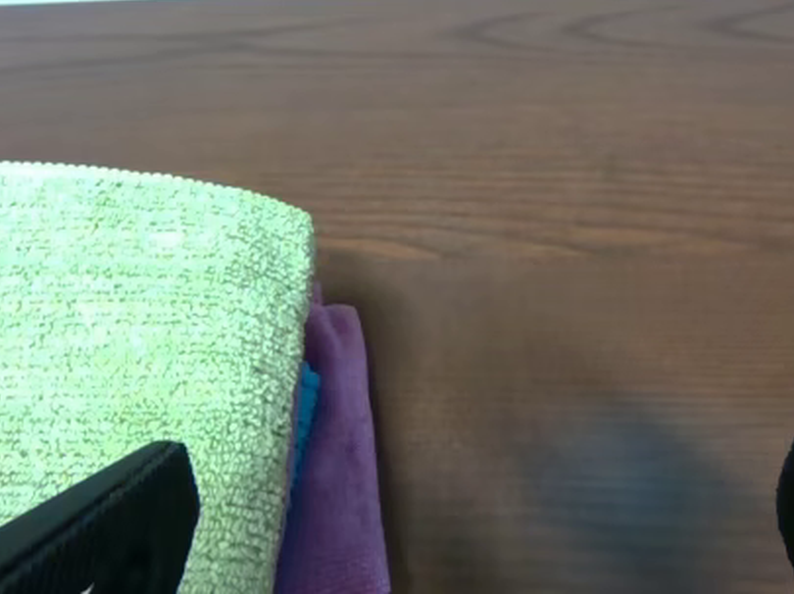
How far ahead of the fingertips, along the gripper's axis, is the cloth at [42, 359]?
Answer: About 56 millimeters, forward only.
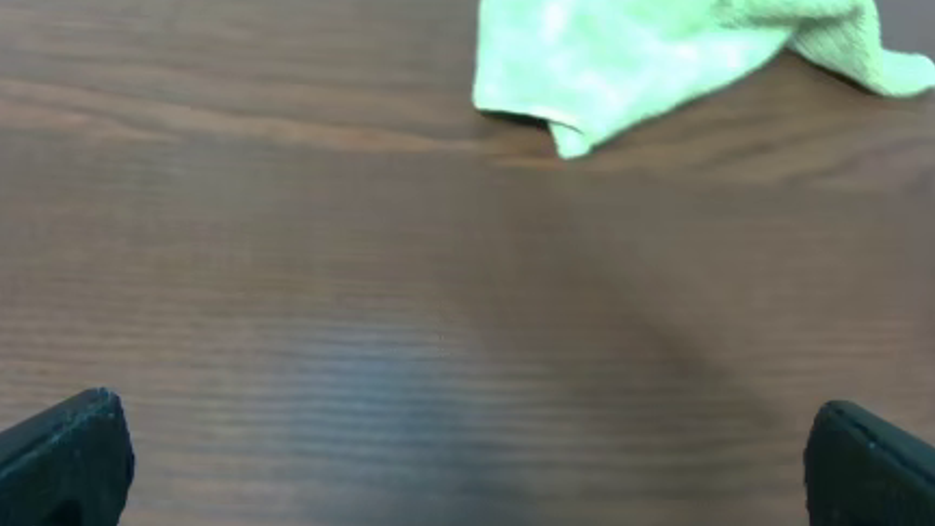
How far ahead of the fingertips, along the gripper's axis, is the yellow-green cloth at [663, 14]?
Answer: About 276 millimeters, forward only.
